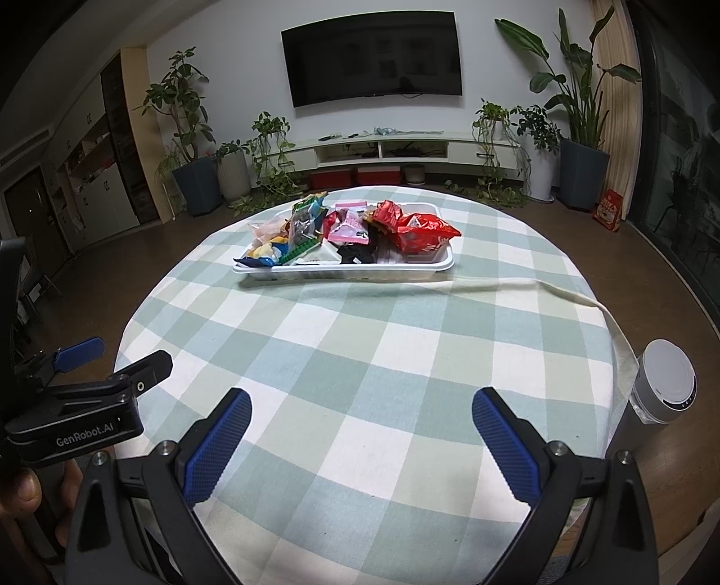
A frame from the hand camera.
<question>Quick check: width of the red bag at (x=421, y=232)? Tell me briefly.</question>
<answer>The red bag at (x=421, y=232): about 47 mm.</answer>
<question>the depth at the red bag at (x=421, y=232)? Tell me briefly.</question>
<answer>About 302 mm from the camera.</answer>
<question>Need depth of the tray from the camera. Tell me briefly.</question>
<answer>Maybe 289 mm.</answer>
